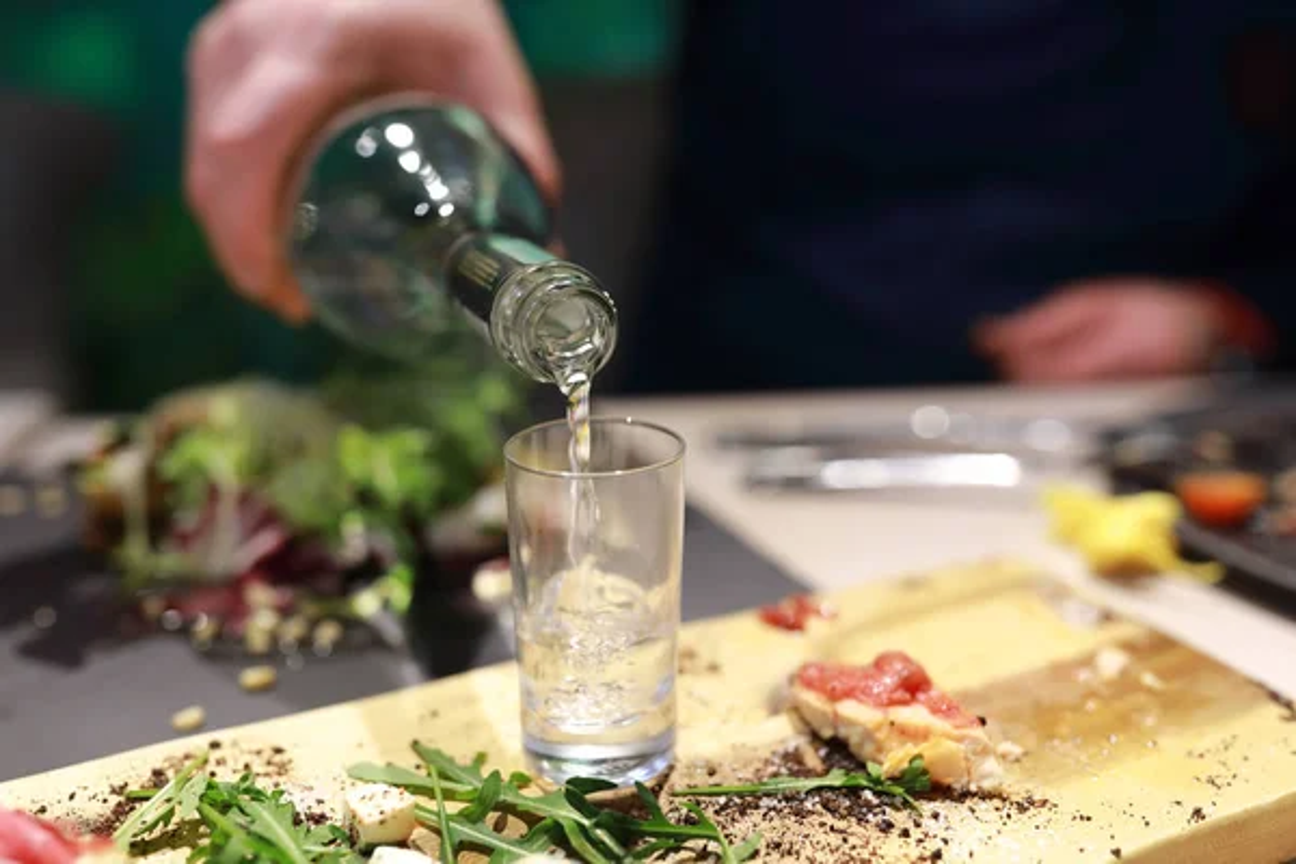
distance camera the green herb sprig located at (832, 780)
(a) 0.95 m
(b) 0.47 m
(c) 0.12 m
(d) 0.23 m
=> (b)
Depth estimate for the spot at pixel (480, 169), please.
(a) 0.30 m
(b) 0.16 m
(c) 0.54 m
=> (c)
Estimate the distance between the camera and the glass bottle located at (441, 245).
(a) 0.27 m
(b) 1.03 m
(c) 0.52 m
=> (c)
